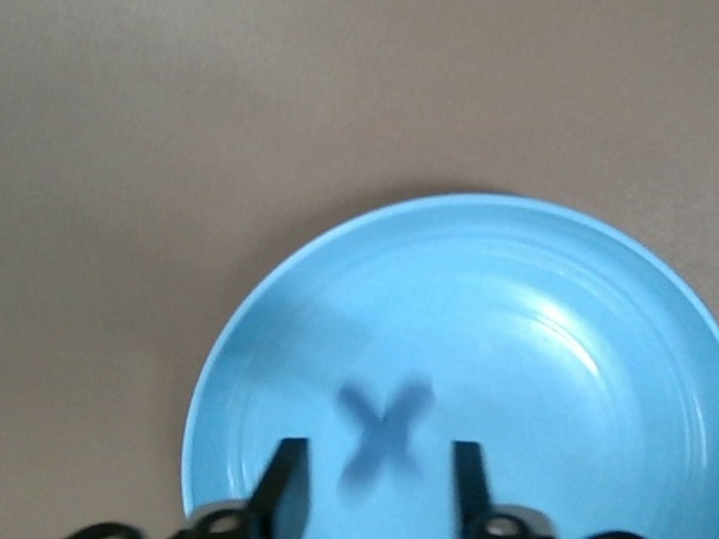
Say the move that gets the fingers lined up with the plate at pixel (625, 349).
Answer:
86 mm to the right / 22 mm up
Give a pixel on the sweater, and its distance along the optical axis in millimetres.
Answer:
Not in the image
